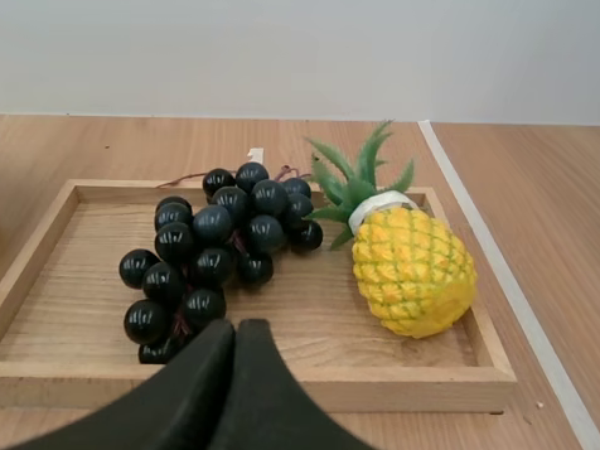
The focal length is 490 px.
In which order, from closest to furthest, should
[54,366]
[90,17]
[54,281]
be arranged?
[54,366] → [54,281] → [90,17]

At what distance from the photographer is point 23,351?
24.6 centimetres

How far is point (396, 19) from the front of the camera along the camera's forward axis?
1.382ft

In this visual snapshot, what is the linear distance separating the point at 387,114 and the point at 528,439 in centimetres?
32.5

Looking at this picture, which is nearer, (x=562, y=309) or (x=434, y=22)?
(x=562, y=309)

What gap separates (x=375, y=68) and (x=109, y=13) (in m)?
0.240

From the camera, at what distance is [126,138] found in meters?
0.438

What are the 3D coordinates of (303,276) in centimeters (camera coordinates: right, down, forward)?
(0.2, 3.1, 29.8)

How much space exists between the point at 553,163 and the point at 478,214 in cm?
12.1

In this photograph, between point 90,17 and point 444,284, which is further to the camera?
point 90,17

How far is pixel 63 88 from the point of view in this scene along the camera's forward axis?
45.2cm

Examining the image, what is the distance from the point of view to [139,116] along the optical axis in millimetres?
472

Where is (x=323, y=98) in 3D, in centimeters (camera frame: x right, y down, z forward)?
(2.2, -12.1, 46.6)

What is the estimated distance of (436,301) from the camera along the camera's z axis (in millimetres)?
232

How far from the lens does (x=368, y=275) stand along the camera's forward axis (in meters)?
0.244

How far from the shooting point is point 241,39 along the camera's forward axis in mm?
428

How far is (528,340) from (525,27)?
0.297 meters

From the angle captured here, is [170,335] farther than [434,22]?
No

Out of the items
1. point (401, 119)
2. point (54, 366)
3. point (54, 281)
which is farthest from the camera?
point (401, 119)

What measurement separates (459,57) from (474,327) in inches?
11.19

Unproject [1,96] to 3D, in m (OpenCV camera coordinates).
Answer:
(-0.284, -0.123, 0.454)

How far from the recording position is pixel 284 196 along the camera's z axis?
0.275m

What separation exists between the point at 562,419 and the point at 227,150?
0.312m
